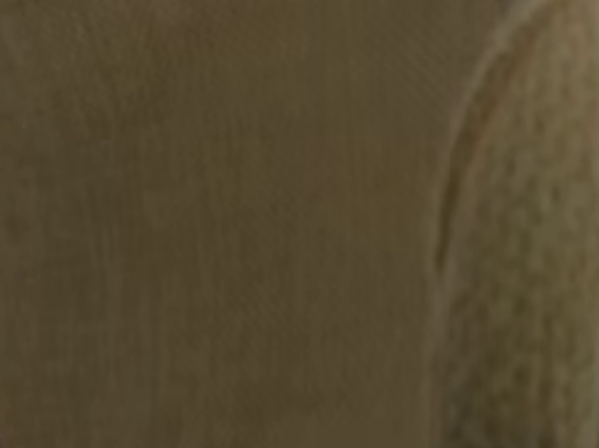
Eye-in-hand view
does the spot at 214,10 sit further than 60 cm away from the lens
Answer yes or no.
No

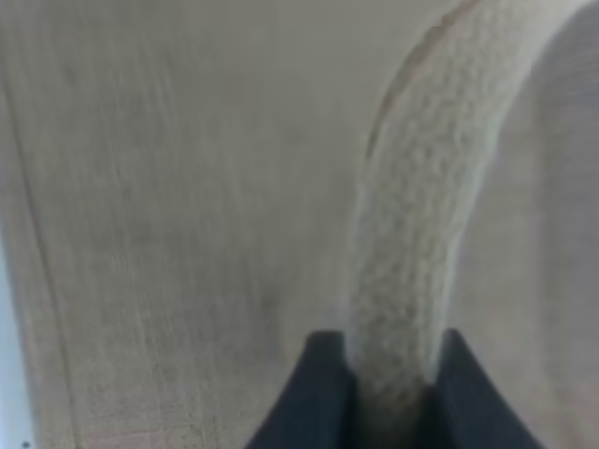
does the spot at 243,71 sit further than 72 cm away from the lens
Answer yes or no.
No

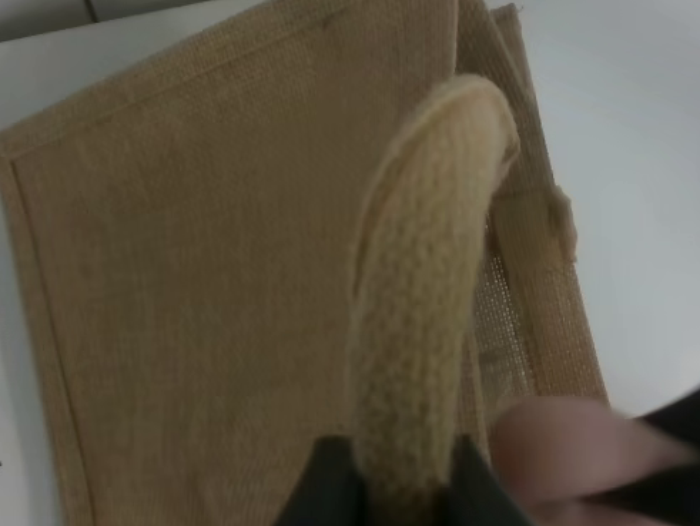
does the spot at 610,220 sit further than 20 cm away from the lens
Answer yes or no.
Yes

